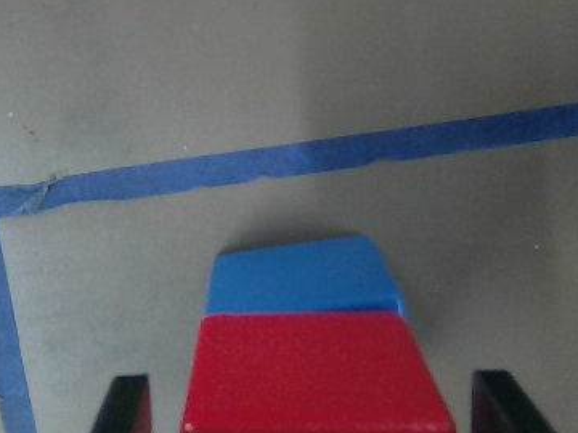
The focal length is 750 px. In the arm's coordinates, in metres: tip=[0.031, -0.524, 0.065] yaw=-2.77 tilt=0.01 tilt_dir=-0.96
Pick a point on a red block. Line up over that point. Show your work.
Red block: at (317, 419)
Where the gripper would land: (308, 406)
Gap right in the image ~ 0.000 m
Gap up in the image ~ 0.010 m
Image right, in the arm's axes = (cos(yaw), sin(yaw)) = (cos(-2.77), sin(-2.77)) = (-0.932, -0.363)
Image up, in the arm's axes = (-sin(yaw), cos(yaw)) = (0.363, -0.932)
Move = gap right * image right + gap up * image up = 0.000 * (-0.932, -0.363) + 0.010 * (0.363, -0.932) = (0.004, -0.009) m
New position = tip + move = (0.031, -0.524) + (0.004, -0.009) = (0.035, -0.533) m
Distance to move = sqrt(0.004**2 + (-0.009)**2) = 0.010 m
Lined up before the move (within 0.02 m)? 0.010 < 0.02, so yes
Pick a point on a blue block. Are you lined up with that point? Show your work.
Blue block: at (331, 275)
Where the gripper would land: (308, 406)
Gap right in the image ~ 0.009 m
Gap up in the image ~ 0.018 m
Image right, in the arm's axes = (cos(yaw), sin(yaw)) = (cos(-2.77), sin(-2.77)) = (-0.932, -0.363)
Image up, in the arm's axes = (-sin(yaw), cos(yaw)) = (0.363, -0.932)
Move = gap right * image right + gap up * image up = 0.009 * (-0.932, -0.363) + 0.018 * (0.363, -0.932) = (-0.002, -0.020) m
New position = tip + move = (0.031, -0.524) + (-0.002, -0.020) = (0.029, -0.544) m
Distance to move = sqrt((-0.002)**2 + (-0.020)**2) = 0.02010 m
Lined up (within 0.02 m)? 0.02010 >= 0.02, so no
